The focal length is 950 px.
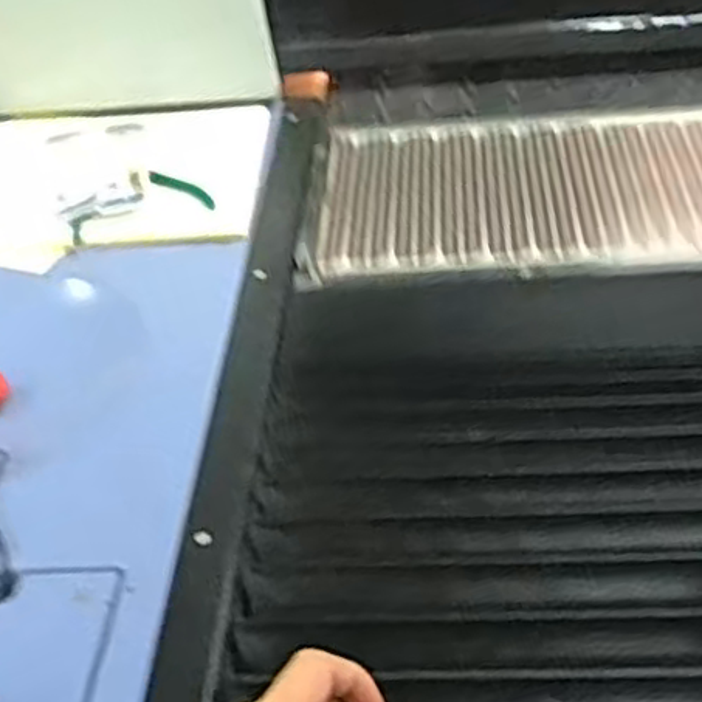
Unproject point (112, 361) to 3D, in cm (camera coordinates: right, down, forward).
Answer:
(-18.8, 0.9, 76.2)

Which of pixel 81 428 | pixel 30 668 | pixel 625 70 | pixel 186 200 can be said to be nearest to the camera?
pixel 30 668

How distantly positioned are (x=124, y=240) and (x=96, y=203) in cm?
5.1

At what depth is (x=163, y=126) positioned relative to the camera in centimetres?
100.0

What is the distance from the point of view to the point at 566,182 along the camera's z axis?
0.86 meters

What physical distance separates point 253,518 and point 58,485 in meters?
0.14

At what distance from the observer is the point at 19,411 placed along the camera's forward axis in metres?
0.74

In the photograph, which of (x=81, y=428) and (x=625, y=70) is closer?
(x=81, y=428)

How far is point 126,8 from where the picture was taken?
3.357ft

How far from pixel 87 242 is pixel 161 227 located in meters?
0.07

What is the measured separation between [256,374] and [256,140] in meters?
0.34

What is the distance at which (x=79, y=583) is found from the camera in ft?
1.86

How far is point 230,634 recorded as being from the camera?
53.6 cm

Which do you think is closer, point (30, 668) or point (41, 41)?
point (30, 668)

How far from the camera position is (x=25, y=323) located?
0.80 metres

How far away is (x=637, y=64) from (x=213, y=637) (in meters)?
0.75

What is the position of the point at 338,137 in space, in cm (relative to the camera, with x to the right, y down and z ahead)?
(-1.1, -21.2, 96.2)

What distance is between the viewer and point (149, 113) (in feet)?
3.42

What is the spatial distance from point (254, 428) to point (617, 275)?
1.025 ft

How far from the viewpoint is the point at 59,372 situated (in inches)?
30.14

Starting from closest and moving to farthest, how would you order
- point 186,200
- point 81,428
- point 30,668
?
point 30,668, point 81,428, point 186,200

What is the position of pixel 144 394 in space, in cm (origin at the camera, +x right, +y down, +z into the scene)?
(-15.2, 3.3, 71.4)

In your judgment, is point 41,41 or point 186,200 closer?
point 186,200
